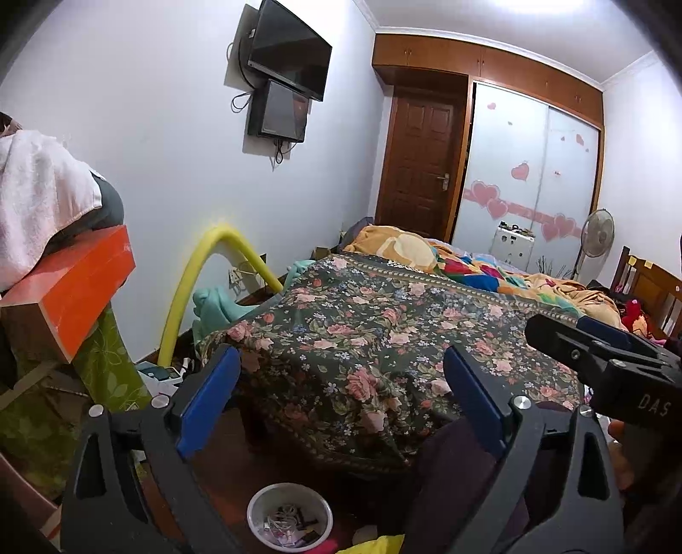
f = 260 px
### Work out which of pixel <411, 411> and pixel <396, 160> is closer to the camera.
Pixel <411, 411>.

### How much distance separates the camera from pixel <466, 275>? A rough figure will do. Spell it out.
Ninety-three centimetres.

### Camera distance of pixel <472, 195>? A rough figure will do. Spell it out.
Two hundred twelve centimetres.

